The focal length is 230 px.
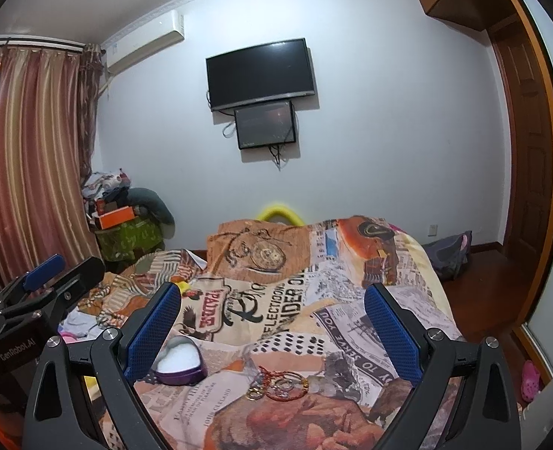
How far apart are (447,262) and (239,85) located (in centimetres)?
186.0

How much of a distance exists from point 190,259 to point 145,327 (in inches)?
45.84

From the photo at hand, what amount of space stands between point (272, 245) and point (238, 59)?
131.3cm

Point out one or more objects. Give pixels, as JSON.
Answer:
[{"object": "wooden door", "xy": [531, 170]}]

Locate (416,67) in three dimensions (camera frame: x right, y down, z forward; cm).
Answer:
(102.6, -112.8, 114.9)

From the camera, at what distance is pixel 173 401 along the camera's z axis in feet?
0.830

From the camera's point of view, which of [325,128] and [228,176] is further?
[228,176]

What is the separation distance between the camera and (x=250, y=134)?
1.448 m

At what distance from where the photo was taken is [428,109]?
1.235 metres

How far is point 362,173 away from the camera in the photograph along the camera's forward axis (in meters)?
1.482

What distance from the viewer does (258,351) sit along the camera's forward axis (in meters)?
0.332

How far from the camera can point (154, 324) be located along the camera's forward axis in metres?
0.084

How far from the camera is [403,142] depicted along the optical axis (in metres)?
1.356

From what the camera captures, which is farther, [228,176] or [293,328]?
[228,176]

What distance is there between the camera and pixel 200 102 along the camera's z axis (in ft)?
4.896

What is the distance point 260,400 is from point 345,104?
5.236 ft

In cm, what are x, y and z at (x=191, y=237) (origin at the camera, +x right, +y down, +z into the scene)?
(-71.7, 10.8, 185.7)

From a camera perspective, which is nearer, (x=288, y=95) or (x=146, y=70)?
(x=288, y=95)
